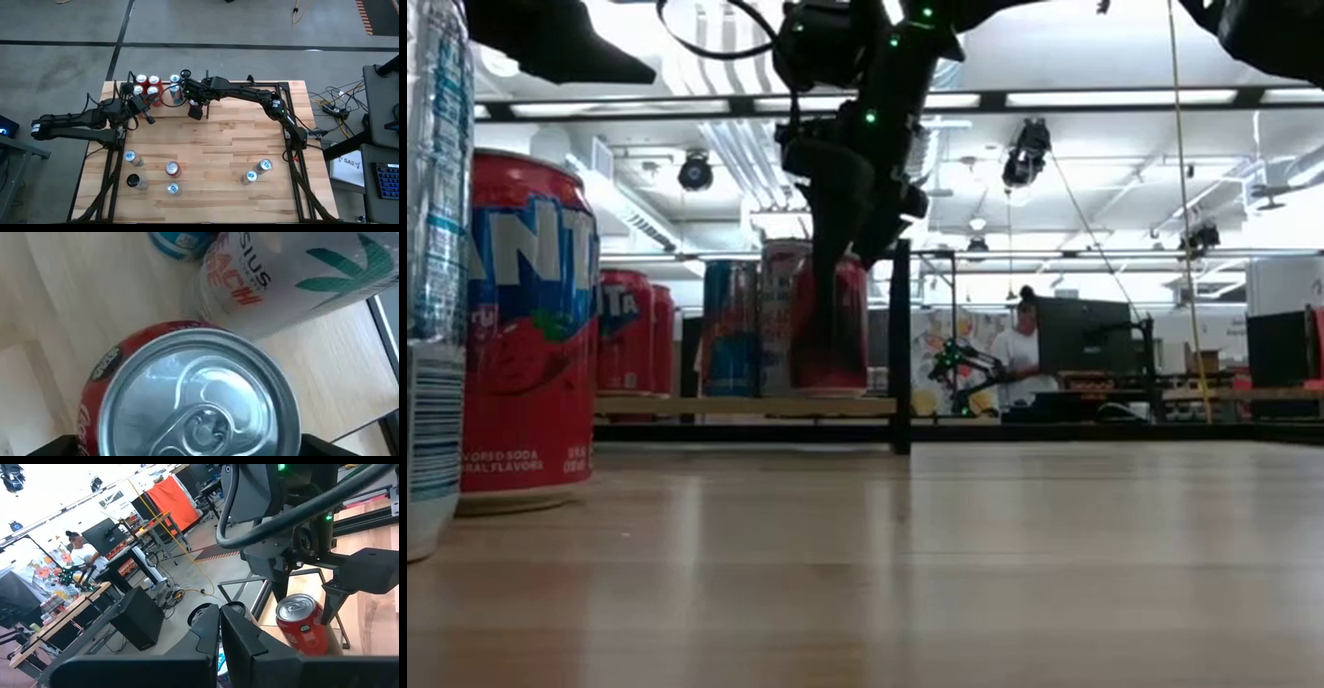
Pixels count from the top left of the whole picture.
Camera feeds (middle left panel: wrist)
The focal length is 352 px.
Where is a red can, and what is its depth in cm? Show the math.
Position in the image: (188, 444)
Opposite edges: (79, 412), (296, 453)
Apparent span = sqrt((296 - 79)^2 + (453 - 412)^2) = 221 px
Real span: about 6.0 cm
Depth = focal length * real span / apparent span = 352 * 6.0 / 221 = 9.6 cm
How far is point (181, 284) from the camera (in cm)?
21.7
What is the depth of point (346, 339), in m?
0.235
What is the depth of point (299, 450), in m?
0.095
